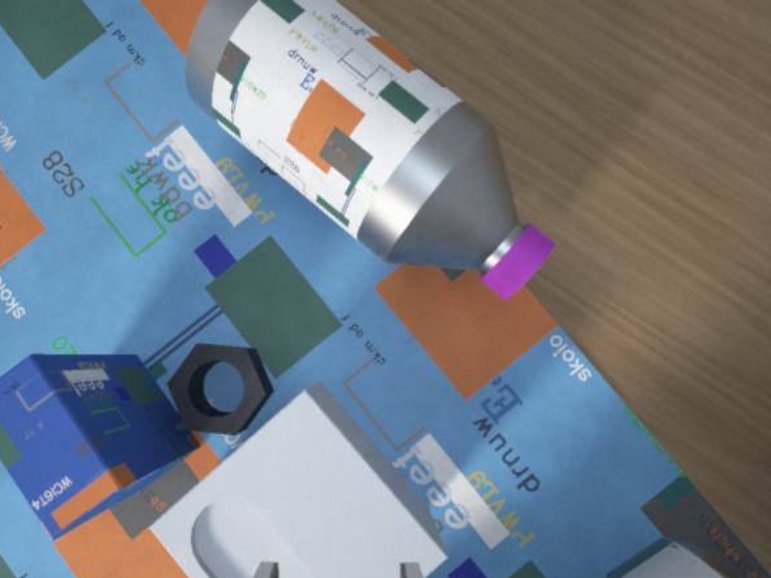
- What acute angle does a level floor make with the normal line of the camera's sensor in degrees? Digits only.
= 82
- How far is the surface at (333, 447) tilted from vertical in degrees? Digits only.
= 90
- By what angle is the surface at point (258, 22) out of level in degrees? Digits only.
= 6
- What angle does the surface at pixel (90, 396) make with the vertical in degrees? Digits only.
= 0
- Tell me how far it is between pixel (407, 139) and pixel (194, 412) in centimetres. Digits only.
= 14
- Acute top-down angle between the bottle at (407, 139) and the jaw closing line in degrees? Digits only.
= 41
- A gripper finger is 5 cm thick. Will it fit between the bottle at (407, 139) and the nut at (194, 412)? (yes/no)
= Yes
